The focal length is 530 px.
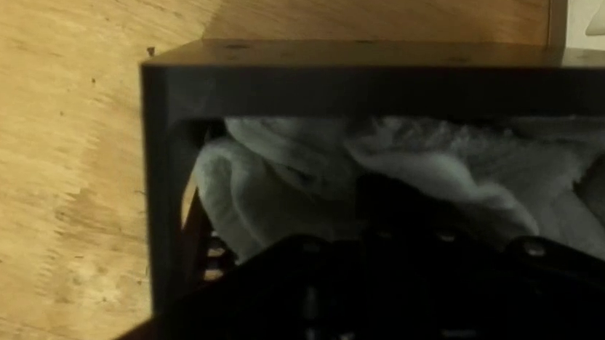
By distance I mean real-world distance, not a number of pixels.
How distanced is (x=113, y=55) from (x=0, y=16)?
0.05 meters

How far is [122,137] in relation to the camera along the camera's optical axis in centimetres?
23.2

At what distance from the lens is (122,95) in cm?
22.8

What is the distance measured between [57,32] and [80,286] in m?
0.12

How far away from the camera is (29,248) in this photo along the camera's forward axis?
24.2cm

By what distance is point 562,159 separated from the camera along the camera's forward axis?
0.509 feet

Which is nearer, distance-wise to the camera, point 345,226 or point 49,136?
point 345,226

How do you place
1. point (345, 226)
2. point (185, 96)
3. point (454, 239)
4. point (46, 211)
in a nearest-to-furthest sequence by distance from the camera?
point (185, 96), point (454, 239), point (345, 226), point (46, 211)

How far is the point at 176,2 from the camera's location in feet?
0.72

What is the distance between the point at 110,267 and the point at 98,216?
0.083ft

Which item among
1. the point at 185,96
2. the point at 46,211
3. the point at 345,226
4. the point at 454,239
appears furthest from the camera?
the point at 46,211

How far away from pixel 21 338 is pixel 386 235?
0.21 meters

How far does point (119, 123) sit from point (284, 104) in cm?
14.8

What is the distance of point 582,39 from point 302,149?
0.469 feet

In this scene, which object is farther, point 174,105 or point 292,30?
point 292,30

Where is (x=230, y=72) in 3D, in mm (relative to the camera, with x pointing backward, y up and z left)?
(-101, 19, 14)

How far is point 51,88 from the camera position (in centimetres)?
22.4

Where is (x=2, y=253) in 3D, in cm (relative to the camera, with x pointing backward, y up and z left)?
(-24.1, -3.8, 13.6)

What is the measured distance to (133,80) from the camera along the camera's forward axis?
22.6cm

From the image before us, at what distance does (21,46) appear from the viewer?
0.715 ft

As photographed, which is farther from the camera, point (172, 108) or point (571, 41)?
point (571, 41)

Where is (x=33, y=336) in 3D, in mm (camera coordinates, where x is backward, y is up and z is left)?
(-253, -78, 127)

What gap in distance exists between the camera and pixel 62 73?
0.22 m
